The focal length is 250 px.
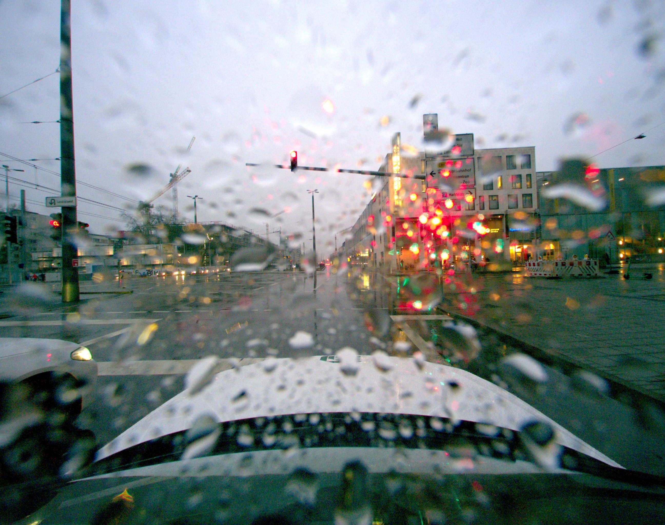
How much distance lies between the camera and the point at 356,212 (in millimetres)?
56079

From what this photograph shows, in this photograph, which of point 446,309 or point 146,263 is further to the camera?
point 146,263

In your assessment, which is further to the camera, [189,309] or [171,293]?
[171,293]

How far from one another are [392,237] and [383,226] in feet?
21.7

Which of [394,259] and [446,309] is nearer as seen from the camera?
[446,309]

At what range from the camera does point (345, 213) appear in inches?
2214

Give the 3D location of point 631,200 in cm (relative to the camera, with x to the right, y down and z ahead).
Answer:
(5550, -1129, 4693)

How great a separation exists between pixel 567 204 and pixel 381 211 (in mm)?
34792

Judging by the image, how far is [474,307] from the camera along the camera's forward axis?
7.60m

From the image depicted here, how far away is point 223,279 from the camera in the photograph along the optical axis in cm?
4147

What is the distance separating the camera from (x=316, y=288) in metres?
14.5

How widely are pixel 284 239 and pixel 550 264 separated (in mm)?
32002

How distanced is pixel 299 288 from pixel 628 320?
120 ft

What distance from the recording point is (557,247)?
49.6 feet

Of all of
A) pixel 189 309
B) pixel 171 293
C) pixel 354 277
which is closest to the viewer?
pixel 189 309

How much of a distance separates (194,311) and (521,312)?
930 cm

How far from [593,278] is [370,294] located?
4282cm

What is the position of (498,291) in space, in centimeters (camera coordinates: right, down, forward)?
(668, 125, 1027)

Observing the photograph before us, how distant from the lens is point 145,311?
25.8ft

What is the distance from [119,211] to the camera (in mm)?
11087

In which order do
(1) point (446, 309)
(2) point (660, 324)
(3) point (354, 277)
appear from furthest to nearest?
(3) point (354, 277)
(1) point (446, 309)
(2) point (660, 324)

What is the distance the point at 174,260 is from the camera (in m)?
71.4

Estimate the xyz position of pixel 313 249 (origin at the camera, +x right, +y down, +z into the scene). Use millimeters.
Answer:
(-4300, -2125, 45925)
